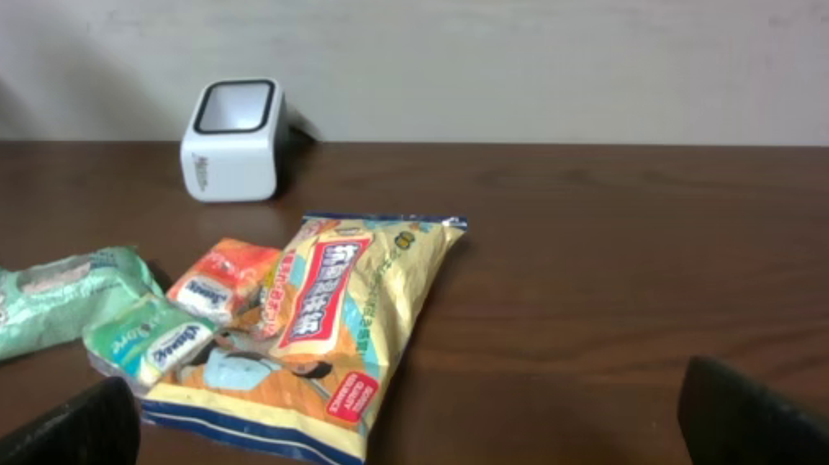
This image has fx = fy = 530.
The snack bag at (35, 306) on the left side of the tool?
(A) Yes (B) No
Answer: (A) Yes
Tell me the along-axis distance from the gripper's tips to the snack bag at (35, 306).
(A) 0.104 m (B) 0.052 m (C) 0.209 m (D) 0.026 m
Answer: (C) 0.209 m
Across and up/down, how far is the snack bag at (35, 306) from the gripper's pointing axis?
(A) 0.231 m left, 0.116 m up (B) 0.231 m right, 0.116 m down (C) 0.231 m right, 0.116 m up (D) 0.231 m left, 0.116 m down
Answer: (D) 0.231 m left, 0.116 m down
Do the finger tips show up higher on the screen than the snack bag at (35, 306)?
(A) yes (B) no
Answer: (B) no
